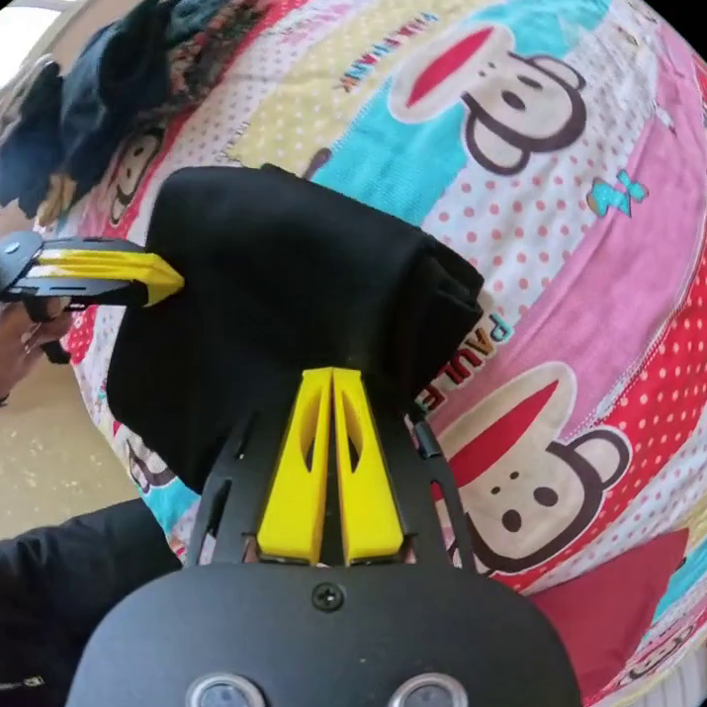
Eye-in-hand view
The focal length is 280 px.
### Compared with the surface at (x=458, y=422), is the surface at (x=382, y=409) closer to the camera?
1) No
2) Yes
2) Yes

### Is the surface at (x=171, y=502) less than 50cm away from where the picture was taken?
1) Yes
2) No
1) Yes

### What distance is the surface at (x=389, y=446) from the camera at?
1) 8.2cm
2) 17.4cm
3) 1.8cm
4) 3.9cm
1) 8.2cm

### Tell me how far into the scene the surface at (x=520, y=391) sits, measured from the camera.
1) 12.6cm
2) 18.4cm
2) 18.4cm

### dist the surface at (x=268, y=471) to the surface at (x=520, y=391)?
1) 7.4cm
2) 18.6cm
3) 11.7cm
2) 18.6cm

